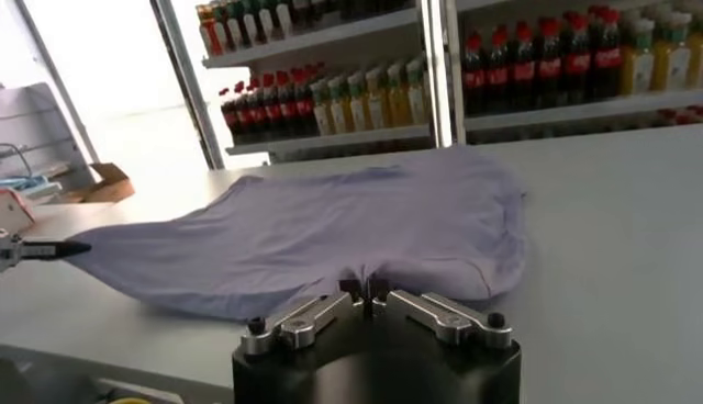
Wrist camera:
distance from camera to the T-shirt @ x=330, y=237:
49.4cm.
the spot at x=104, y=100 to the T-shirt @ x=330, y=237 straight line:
288.8cm.
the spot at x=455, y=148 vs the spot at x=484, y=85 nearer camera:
The spot at x=455, y=148.
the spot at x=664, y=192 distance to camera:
43.4cm.
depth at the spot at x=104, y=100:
261.8cm.
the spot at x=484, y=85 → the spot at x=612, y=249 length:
89.0cm.
